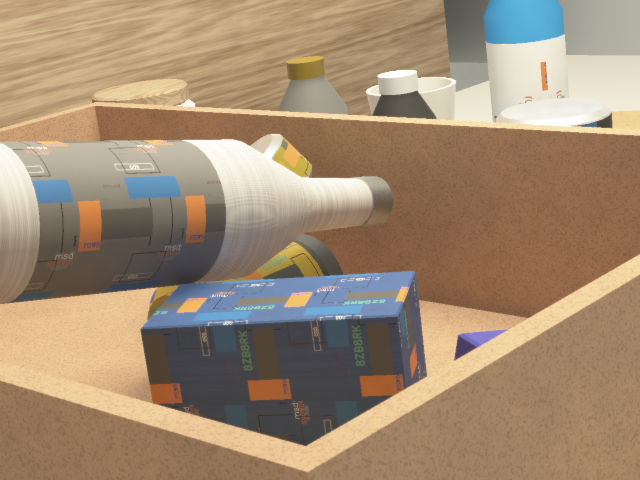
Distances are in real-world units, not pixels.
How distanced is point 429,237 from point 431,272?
0.077ft

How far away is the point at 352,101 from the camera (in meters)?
1.720

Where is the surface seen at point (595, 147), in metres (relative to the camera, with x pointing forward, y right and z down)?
(0.749, 0.152, -0.051)

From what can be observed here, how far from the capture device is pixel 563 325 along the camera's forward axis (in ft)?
1.561

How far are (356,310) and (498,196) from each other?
20.7cm

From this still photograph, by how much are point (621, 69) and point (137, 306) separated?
0.836 m

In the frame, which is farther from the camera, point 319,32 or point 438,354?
point 319,32

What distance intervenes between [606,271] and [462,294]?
0.356ft

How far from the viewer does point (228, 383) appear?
642mm

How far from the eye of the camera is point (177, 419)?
43.3cm

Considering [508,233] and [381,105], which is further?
[381,105]

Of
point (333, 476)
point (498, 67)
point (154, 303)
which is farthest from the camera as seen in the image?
point (498, 67)

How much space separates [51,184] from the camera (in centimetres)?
61.7

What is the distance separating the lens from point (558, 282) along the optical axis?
2.602ft

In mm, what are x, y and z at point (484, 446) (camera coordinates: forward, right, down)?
(448, 54, 68)

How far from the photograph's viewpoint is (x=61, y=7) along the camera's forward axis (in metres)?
1.378

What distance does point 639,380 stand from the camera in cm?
52.0

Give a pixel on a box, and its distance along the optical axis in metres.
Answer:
(286, 350), 0.631 metres
